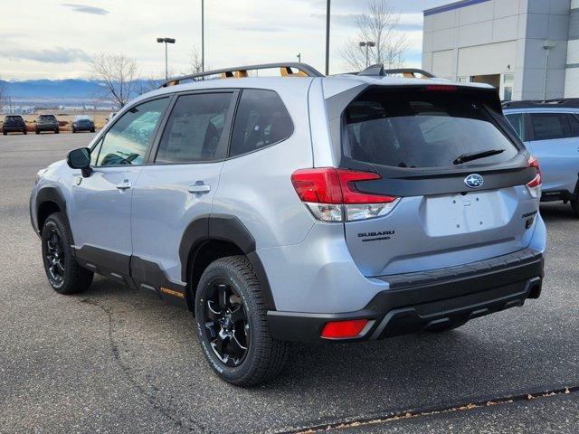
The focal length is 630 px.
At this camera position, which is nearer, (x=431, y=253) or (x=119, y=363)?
(x=431, y=253)

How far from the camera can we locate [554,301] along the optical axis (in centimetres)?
541

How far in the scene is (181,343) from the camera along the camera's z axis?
176 inches

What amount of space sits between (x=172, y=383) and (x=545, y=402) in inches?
84.7

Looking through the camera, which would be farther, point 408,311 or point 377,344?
point 377,344

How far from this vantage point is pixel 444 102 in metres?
3.66

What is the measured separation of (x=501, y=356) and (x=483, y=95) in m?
1.73

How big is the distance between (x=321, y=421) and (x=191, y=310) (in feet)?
4.01

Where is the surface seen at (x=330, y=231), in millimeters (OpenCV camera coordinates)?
(200, 72, 3062)

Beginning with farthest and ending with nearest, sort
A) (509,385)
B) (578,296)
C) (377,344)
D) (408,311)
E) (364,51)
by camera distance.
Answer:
(364,51) > (578,296) > (377,344) > (509,385) > (408,311)

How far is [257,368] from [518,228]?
5.63 feet

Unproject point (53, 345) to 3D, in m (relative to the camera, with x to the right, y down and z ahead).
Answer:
(-1.64, 0.90, 4.40)

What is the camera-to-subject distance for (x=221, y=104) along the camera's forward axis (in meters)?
3.99

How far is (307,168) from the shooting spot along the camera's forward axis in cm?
318

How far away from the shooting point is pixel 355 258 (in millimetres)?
3070

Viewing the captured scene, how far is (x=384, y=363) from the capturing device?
4113mm

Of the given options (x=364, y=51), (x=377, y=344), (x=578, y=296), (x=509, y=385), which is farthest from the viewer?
(x=364, y=51)

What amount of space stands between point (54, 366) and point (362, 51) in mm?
36777

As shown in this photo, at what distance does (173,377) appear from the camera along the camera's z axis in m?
3.89

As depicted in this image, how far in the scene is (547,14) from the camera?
34.2 meters

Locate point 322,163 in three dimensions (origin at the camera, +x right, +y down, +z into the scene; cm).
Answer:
(16, -27, 314)

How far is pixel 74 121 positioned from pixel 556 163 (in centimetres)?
4827

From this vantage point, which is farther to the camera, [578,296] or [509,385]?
[578,296]
